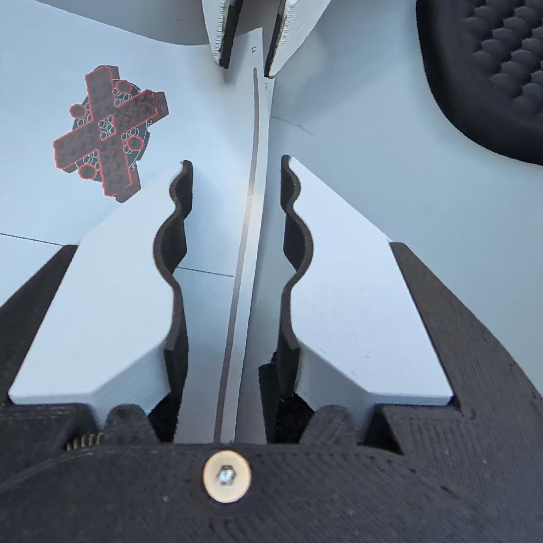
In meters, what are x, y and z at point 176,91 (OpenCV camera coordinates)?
(-0.041, -0.078, 0.154)

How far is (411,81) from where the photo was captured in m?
0.207

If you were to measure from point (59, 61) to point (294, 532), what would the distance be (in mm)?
165

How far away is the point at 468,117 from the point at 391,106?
4.2cm

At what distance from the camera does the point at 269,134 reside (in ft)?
0.556

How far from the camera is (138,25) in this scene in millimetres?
152

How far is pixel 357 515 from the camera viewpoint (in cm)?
5.4

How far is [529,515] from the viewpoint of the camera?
60 mm

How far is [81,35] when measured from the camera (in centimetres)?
14.2

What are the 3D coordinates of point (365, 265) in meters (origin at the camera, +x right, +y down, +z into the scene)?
(0.020, -0.003, 0.091)

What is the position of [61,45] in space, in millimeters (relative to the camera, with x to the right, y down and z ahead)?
(-84, -92, 138)

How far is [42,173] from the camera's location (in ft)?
0.431

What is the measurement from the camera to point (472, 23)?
204 millimetres

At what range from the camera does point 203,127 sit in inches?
6.17
